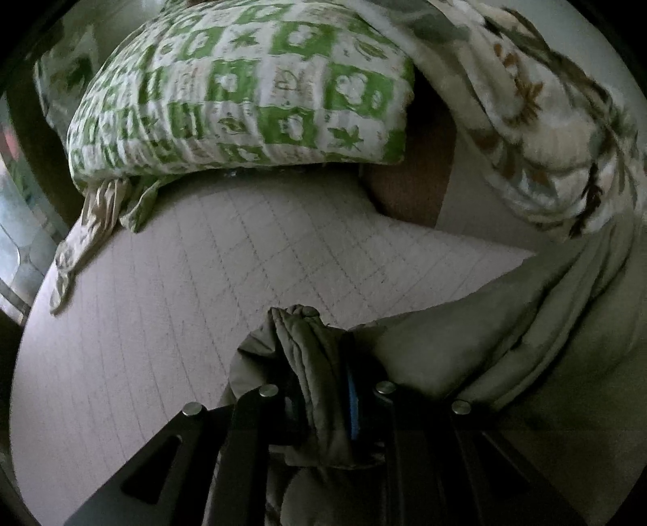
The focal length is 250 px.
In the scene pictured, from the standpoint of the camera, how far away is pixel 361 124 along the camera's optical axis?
0.494ft

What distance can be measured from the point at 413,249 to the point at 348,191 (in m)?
0.107

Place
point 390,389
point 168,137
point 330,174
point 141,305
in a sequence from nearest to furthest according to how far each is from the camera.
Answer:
point 390,389 → point 168,137 → point 141,305 → point 330,174

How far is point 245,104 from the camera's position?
0.488 feet

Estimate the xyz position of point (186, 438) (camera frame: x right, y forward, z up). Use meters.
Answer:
(-0.040, 0.053, -0.047)

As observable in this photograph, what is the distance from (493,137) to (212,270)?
0.304 meters

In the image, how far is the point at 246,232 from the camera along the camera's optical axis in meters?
0.250

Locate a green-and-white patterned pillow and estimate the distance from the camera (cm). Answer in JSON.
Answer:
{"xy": [243, 89], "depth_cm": 14.0}

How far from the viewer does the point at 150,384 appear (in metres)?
0.164

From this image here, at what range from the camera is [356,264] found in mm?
245

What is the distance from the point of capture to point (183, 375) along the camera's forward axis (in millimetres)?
172

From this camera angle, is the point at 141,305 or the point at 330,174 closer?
the point at 141,305

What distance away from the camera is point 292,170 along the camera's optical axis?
11.84 inches

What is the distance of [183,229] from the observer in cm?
25.2

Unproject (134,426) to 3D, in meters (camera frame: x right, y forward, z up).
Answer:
(-0.164, 0.141, -0.130)

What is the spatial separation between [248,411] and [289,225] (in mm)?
212

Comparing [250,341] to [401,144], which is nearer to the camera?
[250,341]

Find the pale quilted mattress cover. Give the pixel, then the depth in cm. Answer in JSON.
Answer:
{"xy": [170, 308], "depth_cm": 20.4}

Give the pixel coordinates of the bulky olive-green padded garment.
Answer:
(465,324)

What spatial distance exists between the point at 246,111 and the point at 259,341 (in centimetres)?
16.6
